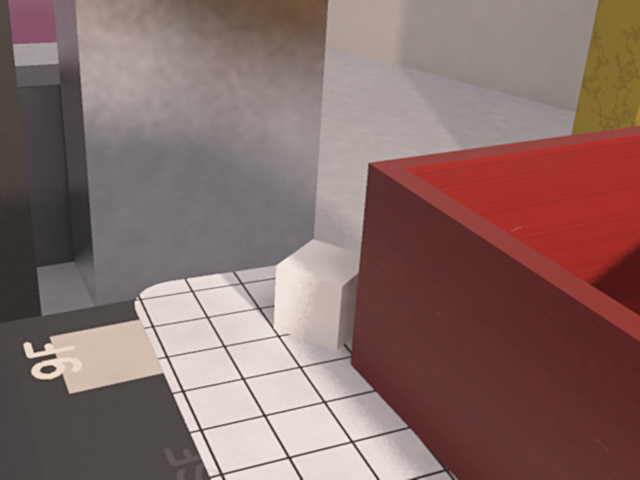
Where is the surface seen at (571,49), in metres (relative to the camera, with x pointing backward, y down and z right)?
(-3.732, -0.873, 1.152)

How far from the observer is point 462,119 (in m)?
3.60

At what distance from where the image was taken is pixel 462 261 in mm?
216

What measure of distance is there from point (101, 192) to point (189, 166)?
0.21 m

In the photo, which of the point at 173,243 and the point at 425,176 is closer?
the point at 425,176

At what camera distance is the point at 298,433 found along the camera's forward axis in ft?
0.82

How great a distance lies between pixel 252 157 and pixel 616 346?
1.84 metres

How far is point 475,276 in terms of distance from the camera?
21.2 centimetres

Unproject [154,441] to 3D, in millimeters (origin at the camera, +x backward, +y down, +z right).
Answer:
(-243, 60, -49)

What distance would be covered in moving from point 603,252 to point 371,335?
0.346ft

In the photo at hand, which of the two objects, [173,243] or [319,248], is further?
[173,243]

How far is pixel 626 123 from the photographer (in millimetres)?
2034

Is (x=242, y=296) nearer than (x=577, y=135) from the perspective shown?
No

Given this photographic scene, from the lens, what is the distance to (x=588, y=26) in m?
3.65

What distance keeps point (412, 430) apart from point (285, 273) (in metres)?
0.07

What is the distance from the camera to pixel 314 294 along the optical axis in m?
0.29

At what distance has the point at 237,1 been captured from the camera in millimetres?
1807
